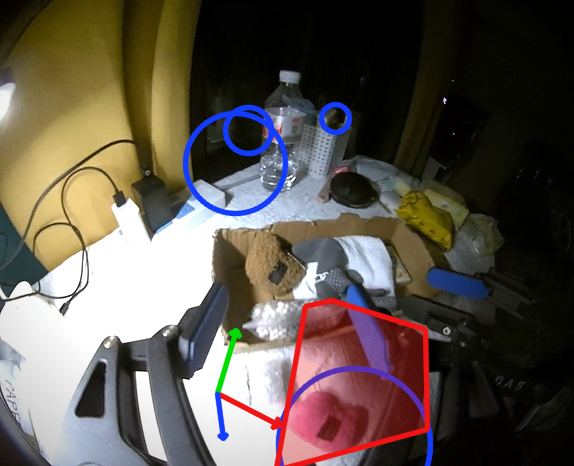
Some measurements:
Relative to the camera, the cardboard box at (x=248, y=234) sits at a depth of twenty-four centimetres.
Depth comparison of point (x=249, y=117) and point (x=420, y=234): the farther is point (x=249, y=117).
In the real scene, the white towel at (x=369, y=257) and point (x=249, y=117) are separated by forty-seven centimetres, point to point.
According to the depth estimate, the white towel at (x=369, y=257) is twenty-seven centimetres from the camera.
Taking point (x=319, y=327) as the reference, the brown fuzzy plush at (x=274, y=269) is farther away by six centimetres.
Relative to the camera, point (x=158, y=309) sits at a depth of twenty-two centimetres.
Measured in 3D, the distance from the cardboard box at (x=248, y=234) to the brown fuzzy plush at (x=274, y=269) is five centimetres.
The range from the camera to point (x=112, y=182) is nineteen centimetres.
